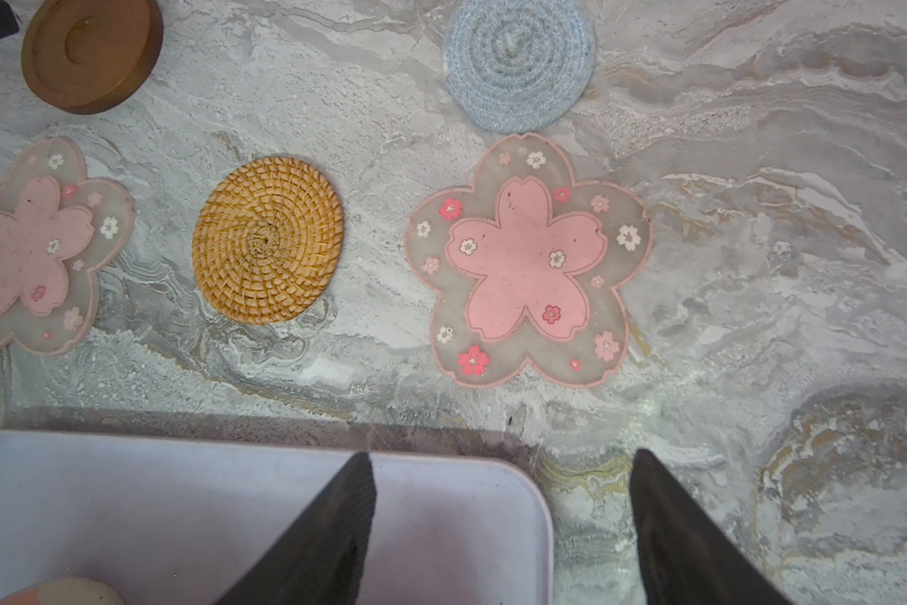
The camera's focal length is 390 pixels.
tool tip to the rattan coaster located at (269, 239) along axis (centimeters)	17.3
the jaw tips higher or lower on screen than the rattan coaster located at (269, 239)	lower
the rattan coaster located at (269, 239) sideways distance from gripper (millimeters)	155 left
